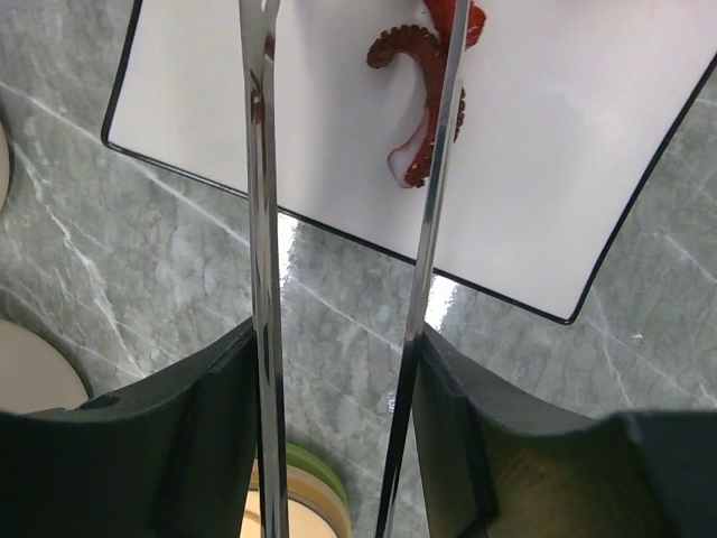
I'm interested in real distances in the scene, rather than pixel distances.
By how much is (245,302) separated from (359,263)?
0.062 meters

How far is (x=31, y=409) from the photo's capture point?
204mm

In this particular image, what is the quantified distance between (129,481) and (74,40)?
0.657ft

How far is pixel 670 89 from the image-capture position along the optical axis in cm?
17.1

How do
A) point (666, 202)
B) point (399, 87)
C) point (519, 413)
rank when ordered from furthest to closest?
point (666, 202), point (399, 87), point (519, 413)

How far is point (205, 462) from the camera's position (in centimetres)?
8.5

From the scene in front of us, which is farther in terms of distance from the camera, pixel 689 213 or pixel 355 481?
pixel 355 481

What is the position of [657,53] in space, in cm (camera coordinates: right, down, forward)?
(11.6, -8.4, 16.7)

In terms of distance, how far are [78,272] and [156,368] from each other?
0.210 ft

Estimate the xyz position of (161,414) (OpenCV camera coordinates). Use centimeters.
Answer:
(-3.0, 2.2, 6.7)

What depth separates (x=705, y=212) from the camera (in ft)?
0.669

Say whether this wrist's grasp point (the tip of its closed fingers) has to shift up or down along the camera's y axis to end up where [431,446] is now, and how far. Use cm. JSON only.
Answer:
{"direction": "down", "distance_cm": 2.2}

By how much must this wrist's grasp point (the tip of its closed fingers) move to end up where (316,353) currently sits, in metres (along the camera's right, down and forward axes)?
(-0.016, 0.026, 0.086)

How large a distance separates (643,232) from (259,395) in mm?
192

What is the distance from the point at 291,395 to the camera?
24.5cm

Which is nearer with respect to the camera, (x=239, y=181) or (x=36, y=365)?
(x=239, y=181)

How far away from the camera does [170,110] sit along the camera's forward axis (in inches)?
6.83

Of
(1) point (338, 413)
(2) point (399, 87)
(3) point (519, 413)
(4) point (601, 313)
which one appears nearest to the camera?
(3) point (519, 413)

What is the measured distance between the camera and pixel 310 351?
0.771 ft

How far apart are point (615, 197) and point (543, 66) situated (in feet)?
0.203

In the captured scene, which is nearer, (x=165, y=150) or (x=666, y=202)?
(x=165, y=150)

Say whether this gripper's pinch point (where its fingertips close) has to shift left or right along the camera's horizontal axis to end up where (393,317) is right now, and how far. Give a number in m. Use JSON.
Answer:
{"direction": "right", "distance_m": 0.025}

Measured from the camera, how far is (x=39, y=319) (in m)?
0.232

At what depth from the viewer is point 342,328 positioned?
0.230m

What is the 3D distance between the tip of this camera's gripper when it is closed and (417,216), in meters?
0.066

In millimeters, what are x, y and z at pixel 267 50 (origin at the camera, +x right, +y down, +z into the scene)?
(-35, -85, 168)

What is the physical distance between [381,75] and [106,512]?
16.6 centimetres
